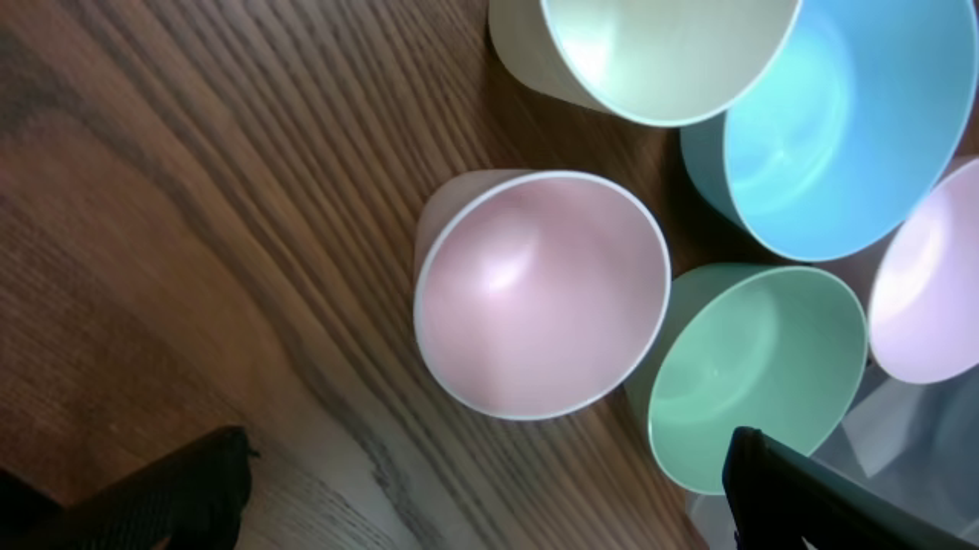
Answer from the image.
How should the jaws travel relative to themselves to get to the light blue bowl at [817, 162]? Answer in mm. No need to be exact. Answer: 165 millimeters right, then 15 millimeters up, then 178 millimeters forward.
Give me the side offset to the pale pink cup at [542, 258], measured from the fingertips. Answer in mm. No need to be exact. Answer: 23 millimeters right.
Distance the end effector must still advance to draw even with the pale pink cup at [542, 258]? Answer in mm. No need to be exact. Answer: 129 millimeters.
